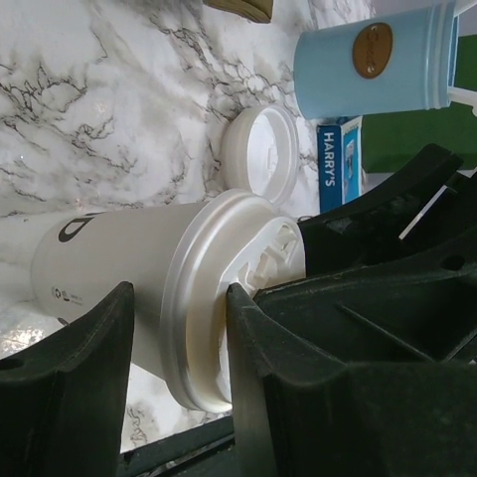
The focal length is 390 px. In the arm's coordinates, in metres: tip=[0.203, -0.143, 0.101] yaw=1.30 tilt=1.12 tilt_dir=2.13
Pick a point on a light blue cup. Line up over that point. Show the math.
Light blue cup: pixel (331, 89)
Going straight down, the gripper lands at: (47, 266)
Error right in the picture ≈ 0.353 m
Error up in the picture ≈ 0.148 m
Picture right, in the arm's axes = (cos(yaw), sin(yaw)) = (cos(1.30), sin(1.30)) = (0.267, 0.964)
Picture up, in the arm's axes = (-sin(yaw), cos(yaw)) = (-0.964, 0.267)
Move = error right × picture right + error up × picture up = 0.353 × (0.267, 0.964) + 0.148 × (-0.964, 0.267) = (-0.048, 0.380) m
Goal = tip + move = (0.203, -0.143) + (-0.048, 0.380) = (0.155, 0.237) m
Distance to move = √((-0.048)² + 0.380²) = 0.383 m
Lined up before the move (within 0.02 m)? 0.383 ≥ 0.02, so no
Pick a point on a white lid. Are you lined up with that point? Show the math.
White lid: pixel (258, 154)
Going straight down, the gripper lands at: (47, 266)
Error right in the picture ≈ 0.210 m
Error up in the picture ≈ 0.068 m
Picture right, in the arm's axes = (cos(yaw), sin(yaw)) = (cos(1.30), sin(1.30)) = (0.267, 0.964)
Picture up, in the arm's axes = (-sin(yaw), cos(yaw)) = (-0.964, 0.267)
Move = error right × picture right + error up × picture up = 0.210 × (0.267, 0.964) + 0.068 × (-0.964, 0.267) = (-0.009, 0.221) m
Goal = tip + move = (0.203, -0.143) + (-0.009, 0.221) = (0.194, 0.078) m
Distance to move = √((-0.009)² + 0.221²) = 0.221 m
Lined up (within 0.02 m)? 0.221 ≥ 0.02, so no
